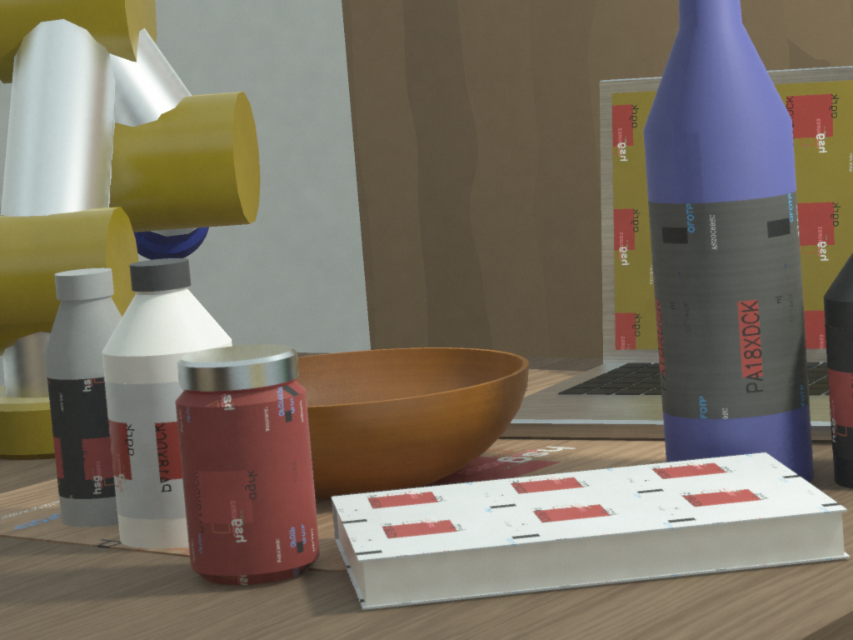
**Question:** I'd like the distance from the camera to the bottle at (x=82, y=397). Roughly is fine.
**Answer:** 5 ft or so.

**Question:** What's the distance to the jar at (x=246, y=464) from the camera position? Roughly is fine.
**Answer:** 4 ft, roughly.

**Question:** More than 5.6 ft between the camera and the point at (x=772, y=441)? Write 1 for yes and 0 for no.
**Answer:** 0

